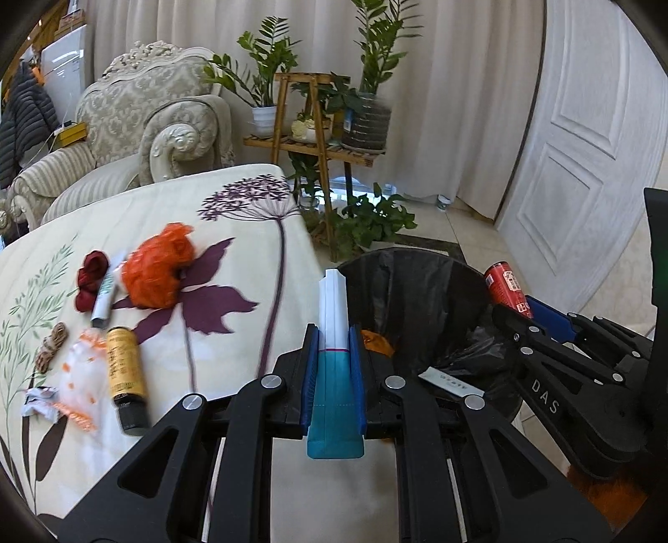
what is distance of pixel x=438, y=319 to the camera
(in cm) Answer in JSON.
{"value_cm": 34.3}
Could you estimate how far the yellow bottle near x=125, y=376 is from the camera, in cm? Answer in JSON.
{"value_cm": 10.4}
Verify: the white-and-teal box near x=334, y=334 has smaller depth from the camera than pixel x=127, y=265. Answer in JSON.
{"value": true}
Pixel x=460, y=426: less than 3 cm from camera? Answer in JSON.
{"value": false}
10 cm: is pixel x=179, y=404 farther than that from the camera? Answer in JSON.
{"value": false}
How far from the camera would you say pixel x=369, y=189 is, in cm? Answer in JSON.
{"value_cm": 161.1}
